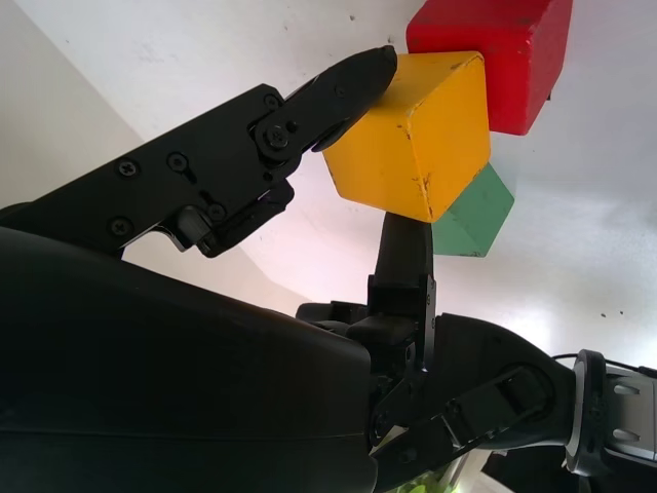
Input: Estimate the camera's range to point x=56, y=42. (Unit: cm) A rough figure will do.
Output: It's 44 cm away.
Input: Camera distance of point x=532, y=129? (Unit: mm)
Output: Roughly 221 mm from the viewpoint.
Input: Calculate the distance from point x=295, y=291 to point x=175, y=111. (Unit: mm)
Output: About 565 mm, straight-line.
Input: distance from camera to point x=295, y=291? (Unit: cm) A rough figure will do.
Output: Looks like 94 cm.
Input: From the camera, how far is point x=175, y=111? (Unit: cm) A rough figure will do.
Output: Depth: 44 cm.
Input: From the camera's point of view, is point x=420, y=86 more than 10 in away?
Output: No.
